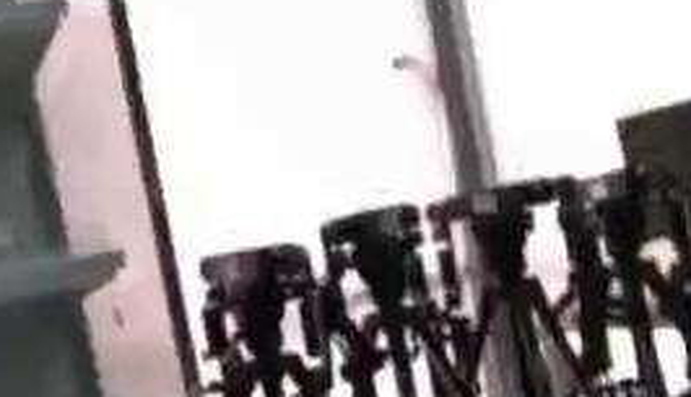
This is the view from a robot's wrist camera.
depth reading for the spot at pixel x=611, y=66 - 8.2 feet.
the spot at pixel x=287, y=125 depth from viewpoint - 6.2 feet.
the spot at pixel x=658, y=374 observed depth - 5.5 feet.
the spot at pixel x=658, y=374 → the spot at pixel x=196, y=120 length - 3.3 feet.
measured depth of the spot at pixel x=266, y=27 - 6.2 feet.
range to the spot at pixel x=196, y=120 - 5.8 feet.
